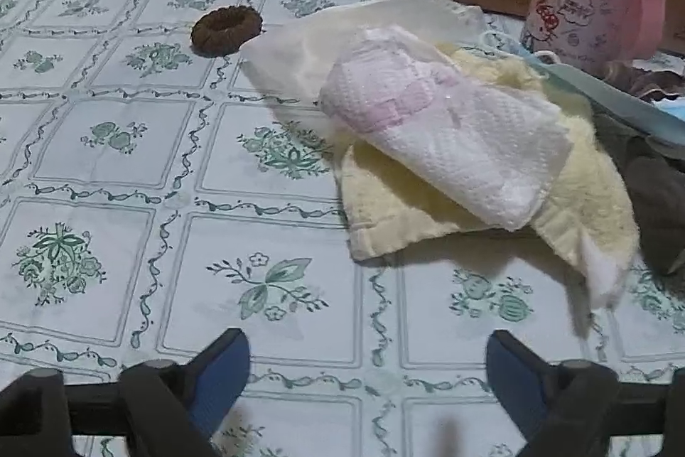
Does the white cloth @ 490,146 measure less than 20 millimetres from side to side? no
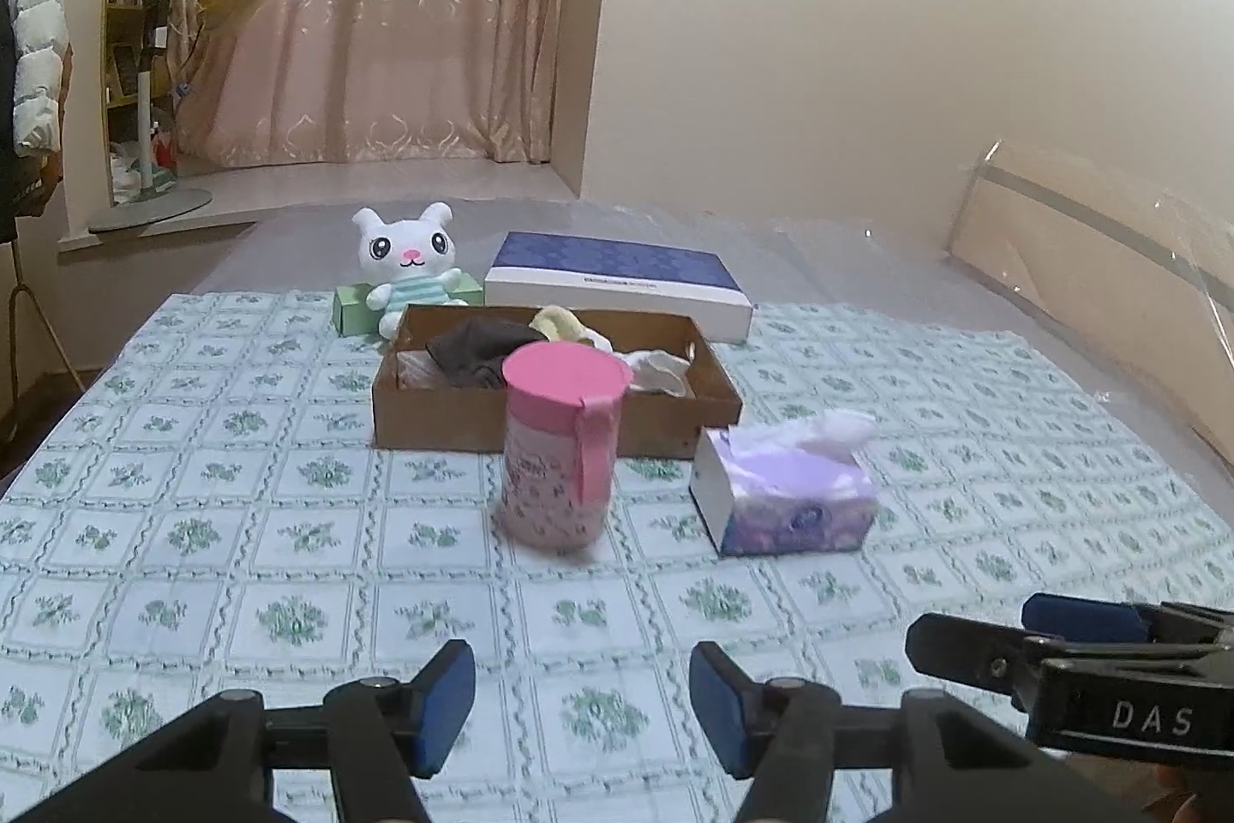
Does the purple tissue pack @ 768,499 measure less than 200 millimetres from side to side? yes
